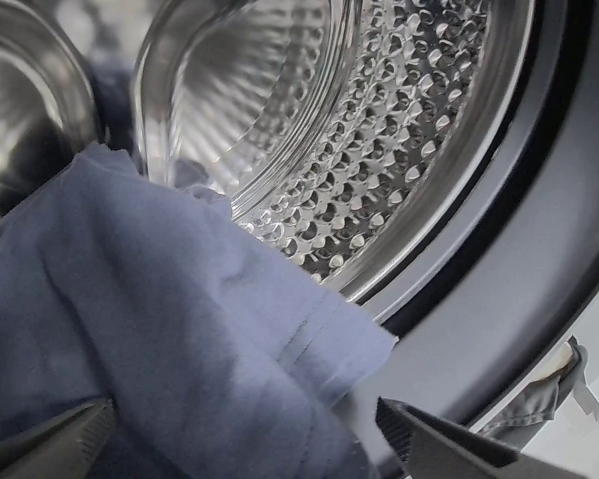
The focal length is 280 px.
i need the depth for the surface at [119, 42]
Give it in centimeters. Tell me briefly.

It's roughly 15.8 centimeters from the lens.

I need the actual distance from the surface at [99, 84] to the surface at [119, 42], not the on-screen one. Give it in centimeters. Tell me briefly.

Roughly 3.6 centimeters in a straight line.

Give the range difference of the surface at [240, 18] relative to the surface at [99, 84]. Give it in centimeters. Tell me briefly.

Estimated 5.4 centimeters.

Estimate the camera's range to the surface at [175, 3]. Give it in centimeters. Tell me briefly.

Estimated at 16.5 centimeters.

